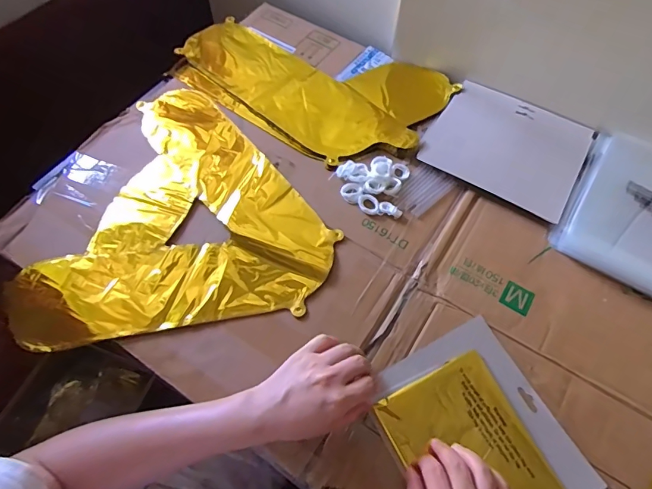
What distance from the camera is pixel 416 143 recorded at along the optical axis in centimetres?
59.9

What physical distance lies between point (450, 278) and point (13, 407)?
91.4 cm

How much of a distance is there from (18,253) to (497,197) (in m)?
0.630

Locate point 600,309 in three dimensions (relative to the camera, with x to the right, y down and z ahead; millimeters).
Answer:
(319, 76, 503)

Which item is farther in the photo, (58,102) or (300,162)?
(58,102)

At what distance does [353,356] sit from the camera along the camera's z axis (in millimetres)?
416

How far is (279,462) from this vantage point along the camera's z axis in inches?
17.05

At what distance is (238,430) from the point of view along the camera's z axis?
39.0 cm

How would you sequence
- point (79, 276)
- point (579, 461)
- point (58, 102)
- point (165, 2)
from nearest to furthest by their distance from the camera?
point (579, 461)
point (79, 276)
point (58, 102)
point (165, 2)

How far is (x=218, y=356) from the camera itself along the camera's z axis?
472mm

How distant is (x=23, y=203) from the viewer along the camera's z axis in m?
0.565

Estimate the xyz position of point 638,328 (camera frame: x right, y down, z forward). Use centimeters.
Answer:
(35.8, 9.6, 49.5)

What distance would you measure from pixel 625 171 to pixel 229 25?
25.93 inches

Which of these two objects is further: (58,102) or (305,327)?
(58,102)

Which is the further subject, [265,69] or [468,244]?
[265,69]

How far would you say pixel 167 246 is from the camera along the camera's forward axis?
0.528 meters

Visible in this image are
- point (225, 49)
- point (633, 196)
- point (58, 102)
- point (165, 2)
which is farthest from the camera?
point (165, 2)

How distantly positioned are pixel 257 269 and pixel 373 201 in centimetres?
17.2

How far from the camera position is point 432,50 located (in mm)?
691

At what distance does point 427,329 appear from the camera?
48.6cm

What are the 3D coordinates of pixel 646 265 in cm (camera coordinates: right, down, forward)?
(38.6, 2.5, 52.0)

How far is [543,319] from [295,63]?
0.516 metres

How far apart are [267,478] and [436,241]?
1.268 feet
